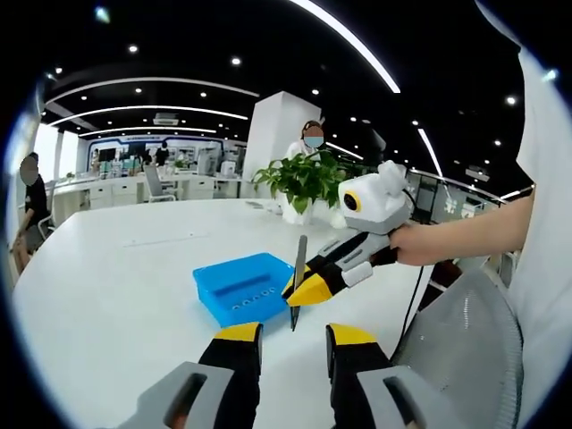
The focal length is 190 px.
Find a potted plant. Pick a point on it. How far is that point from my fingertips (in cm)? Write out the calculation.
Where the fingertips would meet: at (300, 320), depth ≈ 11.6 cm
Potted plant: at (304, 179), depth ≈ 67.6 cm
Forward = object depth − fingertip depth = 67.6 − 11.6 = 56.0 cm
Right of the fingertips ≈ 2.9 cm
Down from the fingertips ≈ -25.5 cm
Total distance = √(forward² + right² + down²) = √(56.0² + 2.9² + (-25.5)²) = 61.6 cm
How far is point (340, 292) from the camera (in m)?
0.385
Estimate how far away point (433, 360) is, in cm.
16.3
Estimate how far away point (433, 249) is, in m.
0.193
